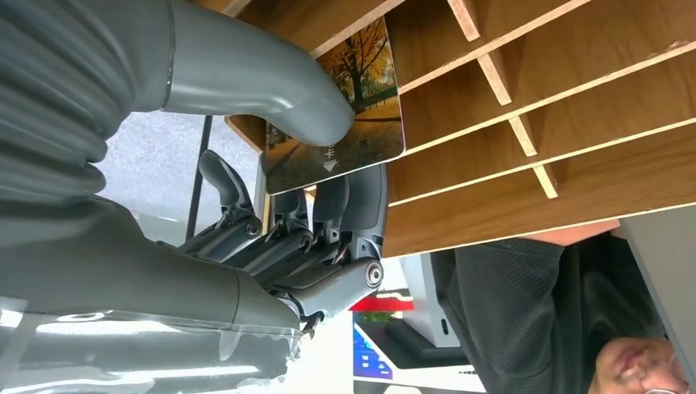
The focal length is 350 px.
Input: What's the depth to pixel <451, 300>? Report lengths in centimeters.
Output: 63.9 centimeters from the camera.
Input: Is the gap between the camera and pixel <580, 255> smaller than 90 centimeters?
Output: Yes
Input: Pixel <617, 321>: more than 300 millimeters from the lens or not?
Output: Yes
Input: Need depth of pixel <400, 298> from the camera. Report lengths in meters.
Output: It's 1.225 meters away.
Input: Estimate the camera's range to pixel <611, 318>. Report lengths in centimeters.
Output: Around 57.2 centimeters.
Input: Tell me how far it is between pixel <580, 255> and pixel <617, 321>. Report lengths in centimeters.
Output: That's roughly 11.6 centimeters.
